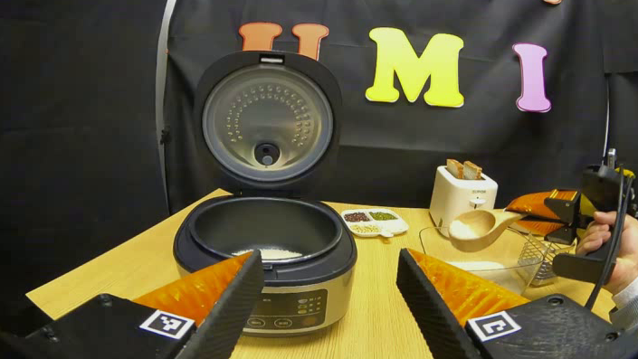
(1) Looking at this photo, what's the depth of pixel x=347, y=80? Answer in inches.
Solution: Pixel x=347, y=80 sits about 33.8in away.
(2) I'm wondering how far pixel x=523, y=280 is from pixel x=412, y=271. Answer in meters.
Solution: It's about 0.390m.
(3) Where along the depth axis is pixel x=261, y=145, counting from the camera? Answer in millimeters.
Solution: It's 433mm away.
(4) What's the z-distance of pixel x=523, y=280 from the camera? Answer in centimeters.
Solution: Close to 35.6cm.
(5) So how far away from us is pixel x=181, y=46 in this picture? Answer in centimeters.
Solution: Around 84.3cm.
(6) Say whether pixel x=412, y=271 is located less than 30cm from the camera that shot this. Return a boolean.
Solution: true
